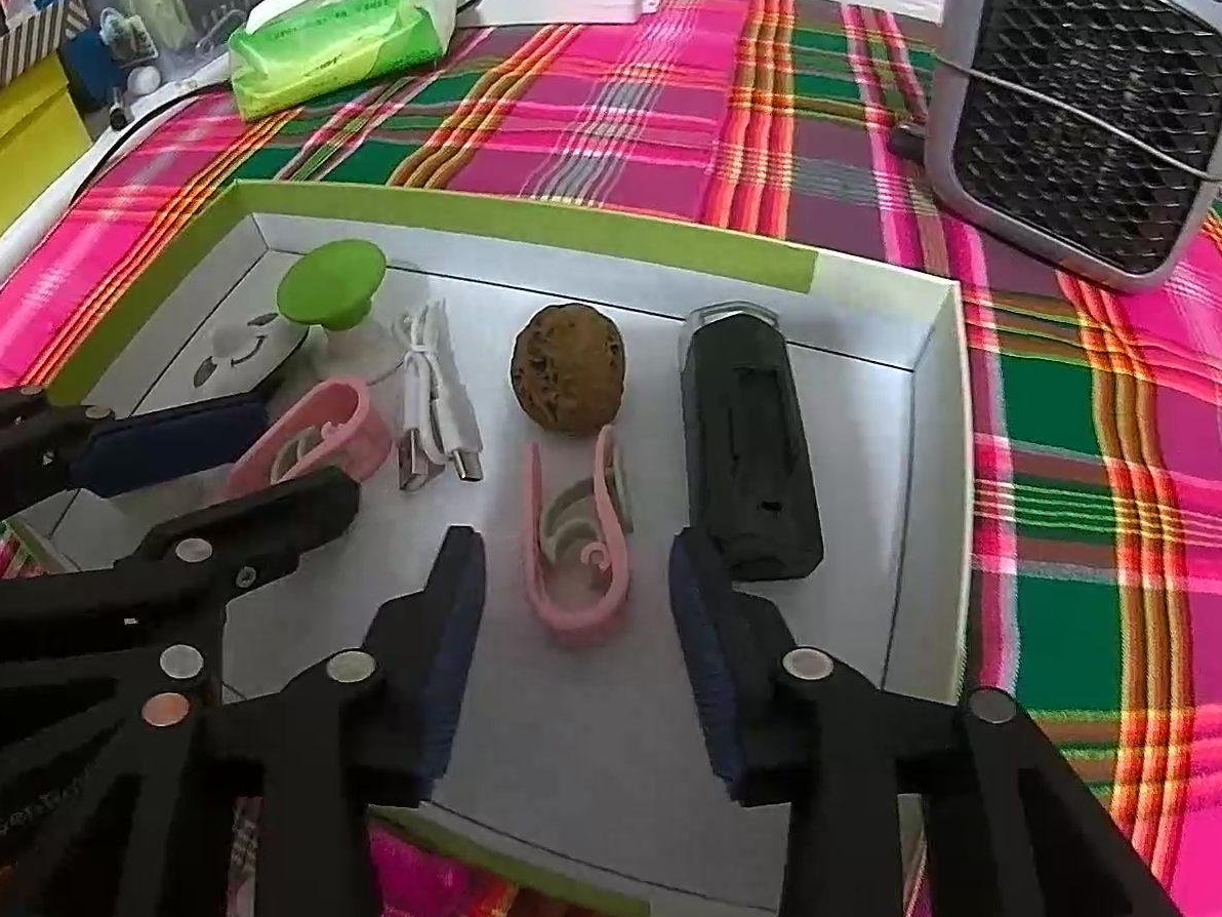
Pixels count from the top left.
Query: If the robot picked up the grey heater, which horizontal direction would it need to carry it to reach the walnut?
Result: left
Query: In the frame, which way do you look from the grey heater to find the walnut: down or up?
Result: down
Query: Does the walnut stay within the width that fits between gripper fingers opened to 5 centimetres? Answer yes or no.
Result: yes
